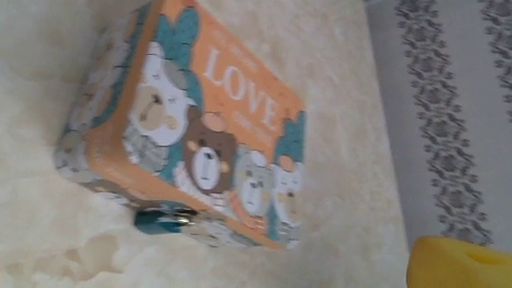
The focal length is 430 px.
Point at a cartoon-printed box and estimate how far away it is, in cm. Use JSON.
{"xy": [181, 122], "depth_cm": 25.8}
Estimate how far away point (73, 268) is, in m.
0.263
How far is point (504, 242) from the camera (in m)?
0.656
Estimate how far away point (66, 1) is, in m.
0.306
